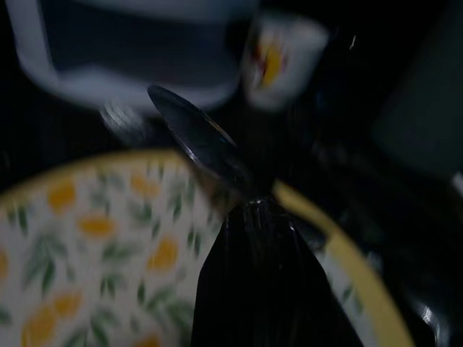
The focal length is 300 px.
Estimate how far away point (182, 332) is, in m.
0.12
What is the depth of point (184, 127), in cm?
13.1
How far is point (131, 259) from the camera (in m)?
0.14
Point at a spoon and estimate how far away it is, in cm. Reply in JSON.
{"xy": [196, 141], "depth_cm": 12.9}
